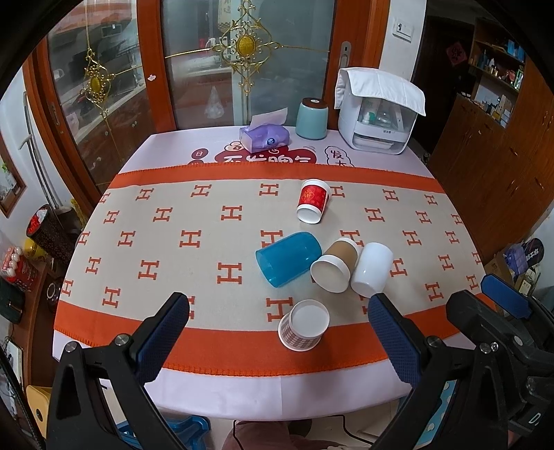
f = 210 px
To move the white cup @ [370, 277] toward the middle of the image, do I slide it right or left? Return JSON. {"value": "left"}
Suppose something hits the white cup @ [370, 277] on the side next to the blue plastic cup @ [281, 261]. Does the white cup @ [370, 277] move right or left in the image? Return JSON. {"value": "right"}
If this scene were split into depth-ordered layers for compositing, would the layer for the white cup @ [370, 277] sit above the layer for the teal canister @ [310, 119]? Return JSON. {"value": "yes"}
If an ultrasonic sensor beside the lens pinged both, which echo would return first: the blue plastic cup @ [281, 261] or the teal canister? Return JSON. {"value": "the blue plastic cup"}
